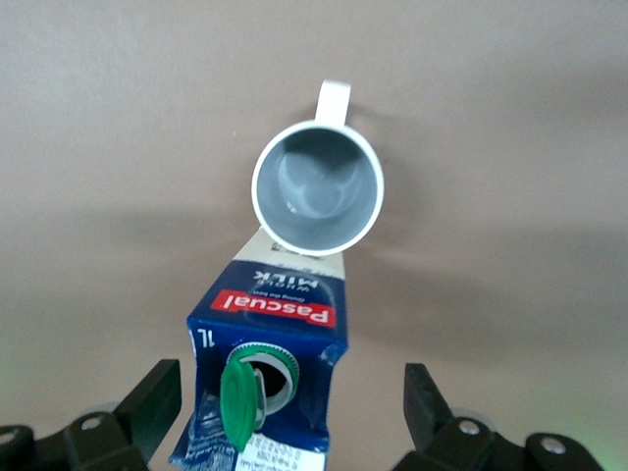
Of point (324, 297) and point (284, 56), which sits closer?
point (324, 297)

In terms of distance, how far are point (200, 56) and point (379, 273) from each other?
0.237 meters

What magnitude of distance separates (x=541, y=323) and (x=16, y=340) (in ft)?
1.679

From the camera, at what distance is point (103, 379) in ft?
1.263

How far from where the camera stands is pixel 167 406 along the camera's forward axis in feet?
0.448

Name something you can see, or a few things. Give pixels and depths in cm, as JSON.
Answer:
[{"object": "milk", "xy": [271, 378], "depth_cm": 15.4}, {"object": "cup", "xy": [317, 186], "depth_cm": 32.8}]

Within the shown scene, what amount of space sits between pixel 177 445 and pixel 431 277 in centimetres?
25.4

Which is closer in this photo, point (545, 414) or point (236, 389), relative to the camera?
point (236, 389)

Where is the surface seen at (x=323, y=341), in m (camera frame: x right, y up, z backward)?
(0.003, -0.041, -0.152)

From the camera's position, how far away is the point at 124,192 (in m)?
0.335

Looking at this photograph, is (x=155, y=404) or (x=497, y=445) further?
(x=155, y=404)

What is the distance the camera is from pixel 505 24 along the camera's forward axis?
0.959 ft

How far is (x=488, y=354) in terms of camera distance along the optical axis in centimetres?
36.4

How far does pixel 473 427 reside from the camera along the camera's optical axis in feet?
0.341

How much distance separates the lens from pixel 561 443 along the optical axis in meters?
0.095

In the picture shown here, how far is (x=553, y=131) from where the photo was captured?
1.022ft

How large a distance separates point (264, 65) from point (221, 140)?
0.071 meters

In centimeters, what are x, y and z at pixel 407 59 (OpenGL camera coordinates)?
(7.2, 14.3, -30.1)
